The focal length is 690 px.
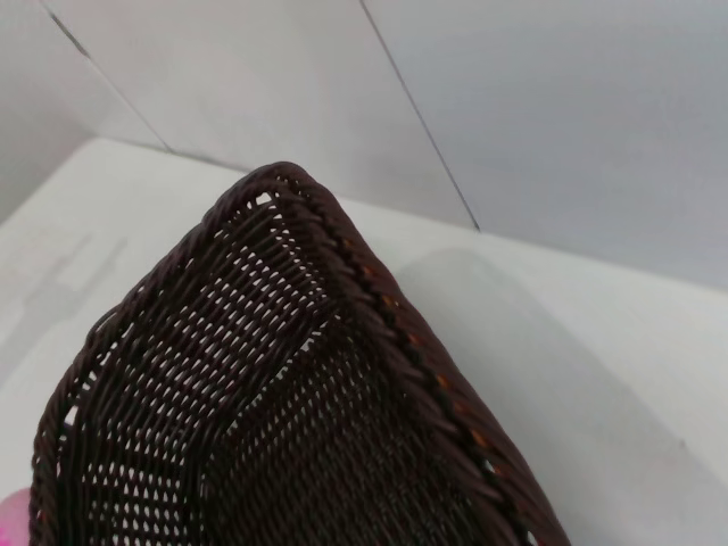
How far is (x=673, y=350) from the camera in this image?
13.30 inches

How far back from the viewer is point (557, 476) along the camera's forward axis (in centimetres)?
32.3

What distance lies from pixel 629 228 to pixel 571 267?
0.186 feet

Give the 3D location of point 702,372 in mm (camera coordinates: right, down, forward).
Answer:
(155, 46, 326)

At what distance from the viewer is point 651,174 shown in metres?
0.297

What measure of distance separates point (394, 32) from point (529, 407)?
19.5 centimetres

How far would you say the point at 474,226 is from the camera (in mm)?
440

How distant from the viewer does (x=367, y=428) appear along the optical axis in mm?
383

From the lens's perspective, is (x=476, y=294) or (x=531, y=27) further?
(x=476, y=294)

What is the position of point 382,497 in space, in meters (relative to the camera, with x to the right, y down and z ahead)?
(0.006, 0.114, 0.354)

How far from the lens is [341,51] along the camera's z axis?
14.14 inches

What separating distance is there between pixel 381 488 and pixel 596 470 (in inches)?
4.25

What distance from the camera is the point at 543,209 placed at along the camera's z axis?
37.2 cm

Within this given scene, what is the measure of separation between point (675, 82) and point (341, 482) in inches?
9.87

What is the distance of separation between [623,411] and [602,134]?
13.1cm

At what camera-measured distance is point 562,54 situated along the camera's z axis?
0.872ft

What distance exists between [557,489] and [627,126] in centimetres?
16.5

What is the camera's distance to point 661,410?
0.322 m

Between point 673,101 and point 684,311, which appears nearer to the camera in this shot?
point 673,101

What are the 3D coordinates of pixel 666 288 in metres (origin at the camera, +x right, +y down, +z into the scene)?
(0.152, 0.007, 0.360)

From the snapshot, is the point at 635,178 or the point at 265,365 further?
the point at 265,365
